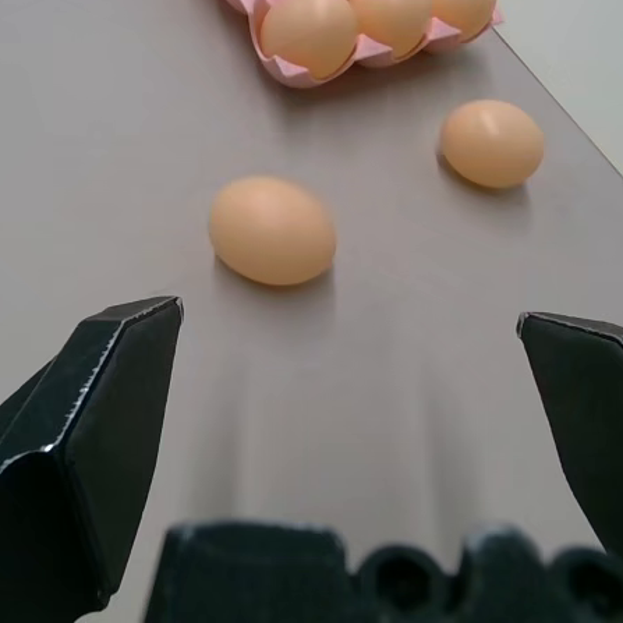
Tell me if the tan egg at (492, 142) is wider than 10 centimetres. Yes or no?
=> no
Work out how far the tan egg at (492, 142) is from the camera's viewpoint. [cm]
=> 24.8 centimetres
